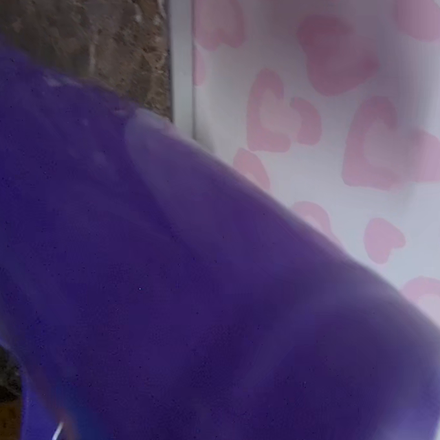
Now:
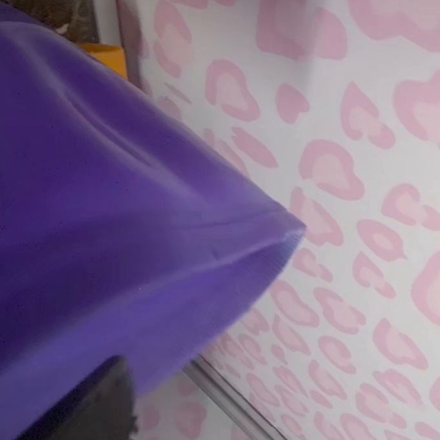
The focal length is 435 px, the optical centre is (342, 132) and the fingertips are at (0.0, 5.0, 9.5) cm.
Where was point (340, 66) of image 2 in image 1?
out of view
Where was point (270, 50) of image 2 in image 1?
[358, 183]
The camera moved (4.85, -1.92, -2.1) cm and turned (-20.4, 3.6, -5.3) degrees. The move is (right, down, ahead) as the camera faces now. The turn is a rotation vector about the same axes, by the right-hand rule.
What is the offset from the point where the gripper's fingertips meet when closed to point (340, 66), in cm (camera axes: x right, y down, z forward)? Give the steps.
In image 1: out of view, so can't triangulate
Depth ≈ 30.3 cm
Right of the camera ≈ -0.1 cm
Down from the camera ≈ -4.3 cm
From the fingertips = (right, down, depth) - fingertips = (-0.1, -4.3, 30.3) - (0.0, 5.0, 9.5) = (-0.1, -9.3, 20.8) cm
If I closed now, would that point be between the fingertips? no
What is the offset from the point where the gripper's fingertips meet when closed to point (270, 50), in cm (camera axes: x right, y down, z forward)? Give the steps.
In image 1: (358, 183)
Lens distortion: small
With the camera's turn undone = (358, 183) rotated by (20.4, -3.6, 5.3) degrees = (333, 26)
Shift in x = 333 - 270 = 63 px
Pixels from centre = 333 - 342 = -9 px
Depth = (focal length · move right - pixels from centre · move ahead) / shift = (435 · 4.85 - (-9) · (-2.1)) / 63 = (2109.75 - 18.9) / 63 = 2090.85 / 63 = 33.2 cm
Right of the camera ≈ -5.5 cm
Down from the camera ≈ -5.8 cm
From the fingertips = (right, down, depth) - fingertips = (-5.5, -5.8, 33.2) - (0.0, 5.0, 9.5) = (-5.5, -10.8, 23.7) cm
If I closed now, would that point be between the fingertips? no
